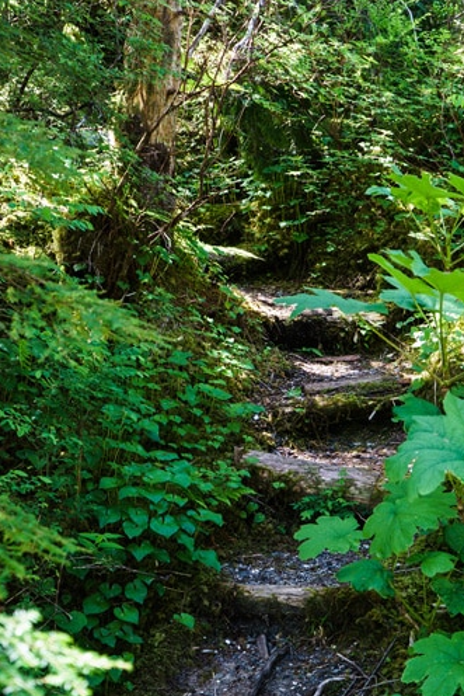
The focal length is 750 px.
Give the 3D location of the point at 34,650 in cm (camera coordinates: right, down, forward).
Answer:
(-31, 47, 116)

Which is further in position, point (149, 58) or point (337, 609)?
point (149, 58)

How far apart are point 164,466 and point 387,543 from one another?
1.74 meters

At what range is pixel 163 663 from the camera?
315cm

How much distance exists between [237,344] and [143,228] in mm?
1052

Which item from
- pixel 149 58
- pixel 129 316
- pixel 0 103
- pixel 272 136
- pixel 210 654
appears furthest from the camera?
pixel 272 136

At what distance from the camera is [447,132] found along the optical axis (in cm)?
643

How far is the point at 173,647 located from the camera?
3.24m

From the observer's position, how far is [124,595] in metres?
3.27

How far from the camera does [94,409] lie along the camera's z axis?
3.74 meters

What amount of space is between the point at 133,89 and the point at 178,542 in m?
3.47

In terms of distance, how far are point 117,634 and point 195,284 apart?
3.07 meters

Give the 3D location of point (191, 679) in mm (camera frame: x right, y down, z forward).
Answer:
(-174, 1414, 3131)

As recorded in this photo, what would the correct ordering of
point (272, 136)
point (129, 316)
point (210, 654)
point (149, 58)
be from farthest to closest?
point (272, 136)
point (149, 58)
point (210, 654)
point (129, 316)

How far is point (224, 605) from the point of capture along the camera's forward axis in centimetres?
345

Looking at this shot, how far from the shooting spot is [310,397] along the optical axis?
4987 mm

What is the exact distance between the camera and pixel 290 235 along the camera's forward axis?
7058mm

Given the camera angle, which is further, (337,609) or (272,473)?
(272,473)

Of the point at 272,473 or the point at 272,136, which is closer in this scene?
the point at 272,473

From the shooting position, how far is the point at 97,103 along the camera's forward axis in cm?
461

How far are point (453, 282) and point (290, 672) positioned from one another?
1.86 metres

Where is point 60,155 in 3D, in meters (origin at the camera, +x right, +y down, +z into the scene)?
(-0.51, -0.58, 2.30)

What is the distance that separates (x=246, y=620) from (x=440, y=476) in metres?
1.83
